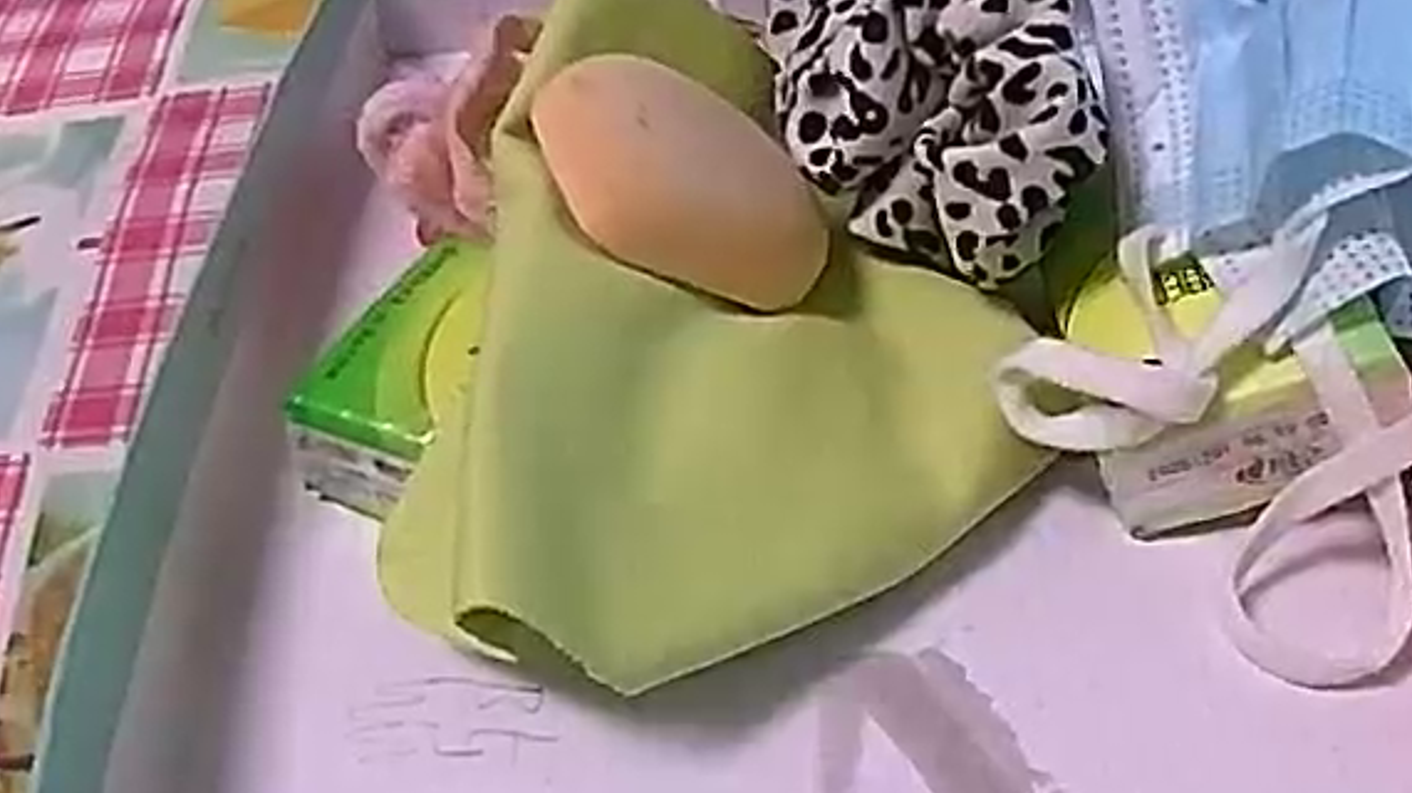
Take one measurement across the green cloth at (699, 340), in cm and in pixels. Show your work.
Actual span ≈ 7.9 cm
Edges: (489, 279), (1010, 432)
Apparent span = √((1010 - 489)² + (432 - 279)²) = 543 px
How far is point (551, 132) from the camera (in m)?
0.218
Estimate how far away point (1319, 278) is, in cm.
20.7
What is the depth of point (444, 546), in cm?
19.8
